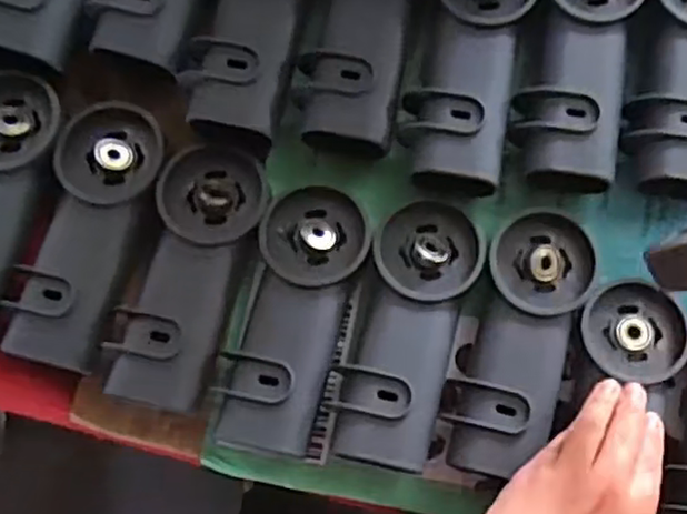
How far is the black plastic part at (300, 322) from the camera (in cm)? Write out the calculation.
Endpoints: (326, 189), (264, 452)
Real size ≈ 16.0 cm
Size in pixels = √((326 - 264)² + (452 - 189)²) = 270 px
Focal length ≈ 770 px
Depth = focal length · real size / size in pixels = 770 · 16.0 / 270 = 45.6 cm
